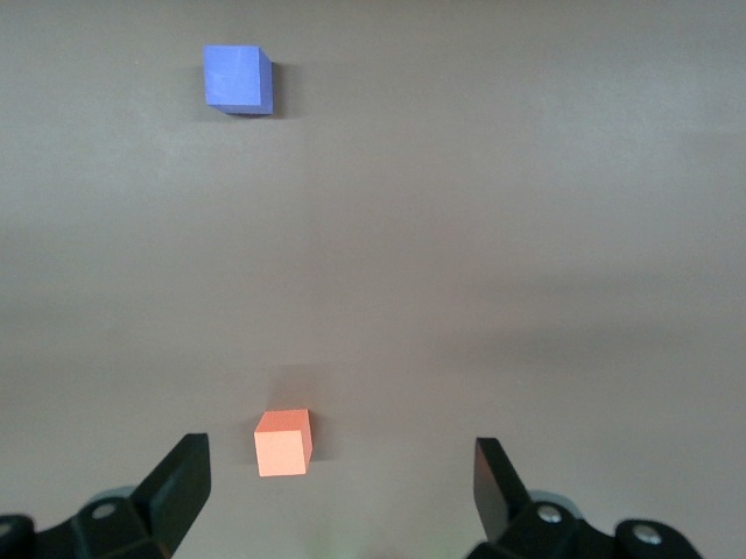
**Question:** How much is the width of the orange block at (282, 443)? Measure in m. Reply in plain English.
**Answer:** About 0.077 metres across.

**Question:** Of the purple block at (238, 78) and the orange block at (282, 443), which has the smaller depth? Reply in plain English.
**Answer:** Closer: the purple block

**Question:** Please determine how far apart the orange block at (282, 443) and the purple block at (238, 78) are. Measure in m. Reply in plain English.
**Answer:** About 0.436 metres, straight-line.

